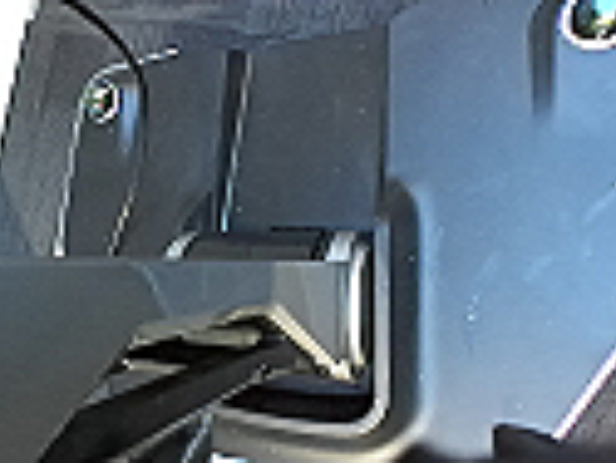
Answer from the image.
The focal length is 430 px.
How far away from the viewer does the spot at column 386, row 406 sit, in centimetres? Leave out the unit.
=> 36.6
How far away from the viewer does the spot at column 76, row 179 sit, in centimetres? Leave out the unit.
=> 55.1
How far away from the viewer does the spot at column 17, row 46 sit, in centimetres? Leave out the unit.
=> 87.5
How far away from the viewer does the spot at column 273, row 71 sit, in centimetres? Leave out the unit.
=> 51.8
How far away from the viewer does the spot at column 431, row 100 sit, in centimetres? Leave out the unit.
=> 41.8
